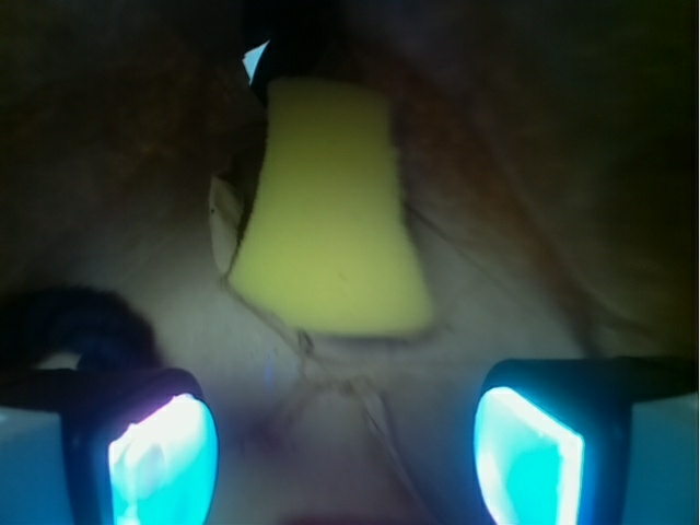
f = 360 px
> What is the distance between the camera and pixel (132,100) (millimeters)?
Somewhere near 94mm.
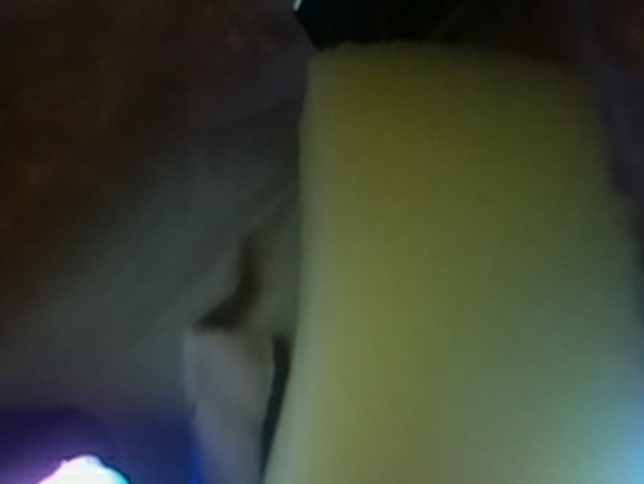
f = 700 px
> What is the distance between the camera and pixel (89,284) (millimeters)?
Somewhere near 88mm.
